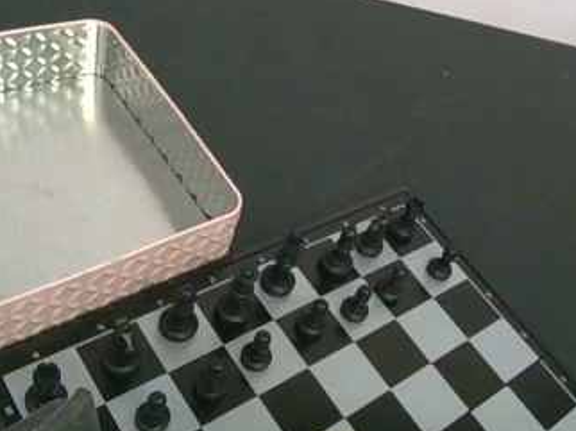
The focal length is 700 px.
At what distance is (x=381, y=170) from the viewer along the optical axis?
19.42 inches

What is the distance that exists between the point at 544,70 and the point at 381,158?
0.796 feet

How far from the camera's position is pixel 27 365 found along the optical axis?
0.327m

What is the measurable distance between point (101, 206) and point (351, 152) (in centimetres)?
17.9

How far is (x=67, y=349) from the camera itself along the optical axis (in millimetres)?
337

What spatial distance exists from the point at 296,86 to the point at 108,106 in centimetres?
14.3

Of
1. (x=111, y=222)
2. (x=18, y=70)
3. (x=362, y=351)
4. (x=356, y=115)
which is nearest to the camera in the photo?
(x=362, y=351)

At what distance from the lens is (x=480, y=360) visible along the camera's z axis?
38.9cm

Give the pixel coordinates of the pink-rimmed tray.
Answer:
[56, 303]

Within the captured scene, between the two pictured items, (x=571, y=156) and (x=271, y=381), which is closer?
(x=271, y=381)

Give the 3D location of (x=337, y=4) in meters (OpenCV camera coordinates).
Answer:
(0.045, -0.189, 0.622)

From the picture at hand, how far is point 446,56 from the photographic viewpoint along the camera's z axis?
61.2 centimetres

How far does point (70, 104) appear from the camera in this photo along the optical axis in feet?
1.488

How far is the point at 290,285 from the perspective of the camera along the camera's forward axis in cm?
38.3

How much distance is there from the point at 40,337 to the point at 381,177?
0.818 feet

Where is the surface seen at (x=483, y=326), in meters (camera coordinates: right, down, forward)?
(0.115, 0.065, 0.406)

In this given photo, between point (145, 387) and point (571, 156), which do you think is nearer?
point (145, 387)

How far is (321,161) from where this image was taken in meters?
0.483
